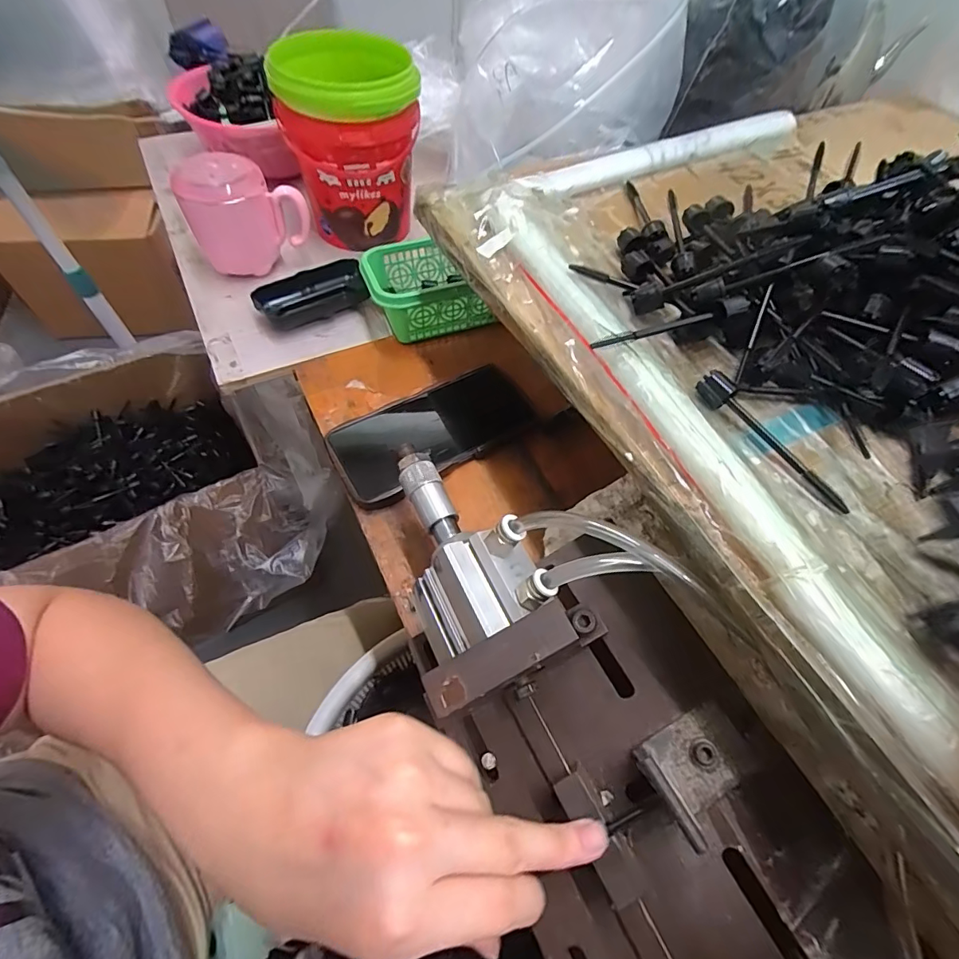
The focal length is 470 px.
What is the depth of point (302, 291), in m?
0.447
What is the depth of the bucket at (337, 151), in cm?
48.3
